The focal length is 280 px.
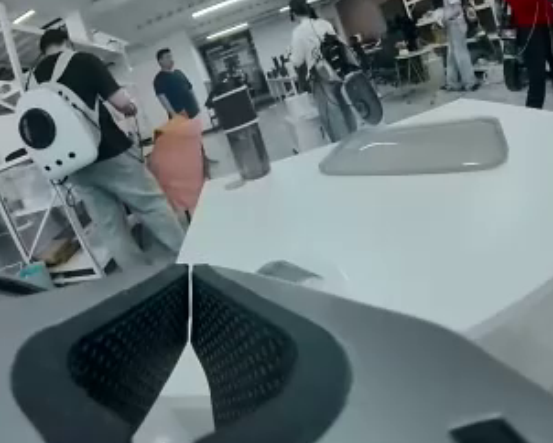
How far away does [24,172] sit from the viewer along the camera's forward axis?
1310 mm

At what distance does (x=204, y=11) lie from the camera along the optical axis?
3.836 meters

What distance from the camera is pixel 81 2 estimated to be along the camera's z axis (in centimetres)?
227.7

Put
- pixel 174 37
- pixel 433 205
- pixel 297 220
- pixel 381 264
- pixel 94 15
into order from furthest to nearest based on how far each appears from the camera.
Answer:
pixel 174 37 > pixel 94 15 > pixel 297 220 > pixel 433 205 > pixel 381 264

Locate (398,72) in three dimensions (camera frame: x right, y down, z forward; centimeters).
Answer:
(203.0, -214.9, 392.3)

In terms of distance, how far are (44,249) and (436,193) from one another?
7.286 ft

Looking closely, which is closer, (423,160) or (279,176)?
(423,160)

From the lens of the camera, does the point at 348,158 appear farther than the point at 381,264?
Yes

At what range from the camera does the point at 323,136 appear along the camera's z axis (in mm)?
2849

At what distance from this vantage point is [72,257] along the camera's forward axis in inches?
67.05

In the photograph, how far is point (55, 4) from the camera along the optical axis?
1759mm

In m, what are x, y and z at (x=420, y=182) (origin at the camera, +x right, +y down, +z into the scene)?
(0.241, -0.054, 0.464)

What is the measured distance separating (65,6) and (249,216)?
366.9 centimetres

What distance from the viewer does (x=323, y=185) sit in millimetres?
559

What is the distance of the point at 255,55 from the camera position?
190.31 inches

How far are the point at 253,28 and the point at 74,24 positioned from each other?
11.589 ft

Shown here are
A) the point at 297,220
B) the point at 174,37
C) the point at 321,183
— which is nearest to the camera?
the point at 297,220

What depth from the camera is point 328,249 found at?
1.293 feet

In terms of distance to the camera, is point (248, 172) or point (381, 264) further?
point (248, 172)

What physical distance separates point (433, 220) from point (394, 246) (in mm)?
70

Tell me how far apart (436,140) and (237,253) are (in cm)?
46.2

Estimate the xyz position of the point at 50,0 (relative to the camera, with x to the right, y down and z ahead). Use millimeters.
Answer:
(-2388, -2288, 1643)

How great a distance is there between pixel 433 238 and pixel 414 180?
0.526 feet
